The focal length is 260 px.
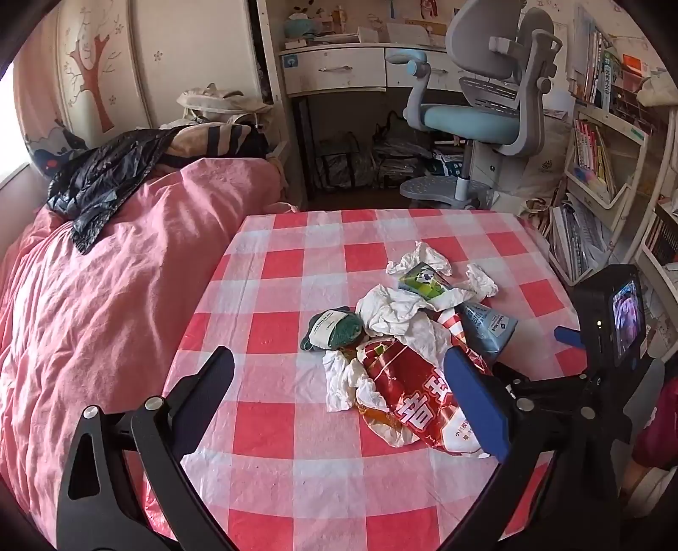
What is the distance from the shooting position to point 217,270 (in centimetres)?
34.6

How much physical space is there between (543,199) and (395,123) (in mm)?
933

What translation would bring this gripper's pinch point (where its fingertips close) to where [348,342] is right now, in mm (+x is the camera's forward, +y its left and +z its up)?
(90, -10, -23)

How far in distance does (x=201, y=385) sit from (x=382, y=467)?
165mm

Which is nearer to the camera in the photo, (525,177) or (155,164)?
(155,164)

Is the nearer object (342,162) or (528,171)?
(528,171)

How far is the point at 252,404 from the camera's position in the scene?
21.3 cm

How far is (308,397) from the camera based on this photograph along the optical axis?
8.54 inches

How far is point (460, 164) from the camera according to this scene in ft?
3.907

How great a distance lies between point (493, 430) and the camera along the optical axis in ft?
0.201

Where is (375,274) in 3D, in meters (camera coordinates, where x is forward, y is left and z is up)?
(0.321, -0.047, 0.002)

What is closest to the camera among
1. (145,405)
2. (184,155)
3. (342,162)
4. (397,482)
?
(145,405)

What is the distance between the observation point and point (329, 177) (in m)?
1.309

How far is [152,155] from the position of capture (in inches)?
18.99

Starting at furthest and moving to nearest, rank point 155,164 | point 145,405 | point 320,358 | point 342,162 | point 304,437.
point 342,162 → point 155,164 → point 320,358 → point 304,437 → point 145,405

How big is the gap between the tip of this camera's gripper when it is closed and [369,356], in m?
0.083

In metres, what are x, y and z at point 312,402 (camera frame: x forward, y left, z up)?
(0.213, 0.022, -0.113)

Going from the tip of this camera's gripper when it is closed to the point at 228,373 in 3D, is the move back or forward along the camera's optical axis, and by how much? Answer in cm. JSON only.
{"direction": "back", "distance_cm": 2.9}

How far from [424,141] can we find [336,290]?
1.372 meters

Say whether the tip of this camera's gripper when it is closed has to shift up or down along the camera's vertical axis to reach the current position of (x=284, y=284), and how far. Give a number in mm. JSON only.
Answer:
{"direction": "up", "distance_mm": 24}

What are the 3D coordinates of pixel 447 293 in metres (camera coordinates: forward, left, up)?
(0.214, -0.096, -0.016)

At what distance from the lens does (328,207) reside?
50.92 inches

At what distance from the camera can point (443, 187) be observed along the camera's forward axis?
0.958 meters

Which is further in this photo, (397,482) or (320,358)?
(320,358)

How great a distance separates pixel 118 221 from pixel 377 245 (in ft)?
1.697

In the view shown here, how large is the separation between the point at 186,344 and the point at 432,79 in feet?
3.840

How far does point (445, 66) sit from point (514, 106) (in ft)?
1.662
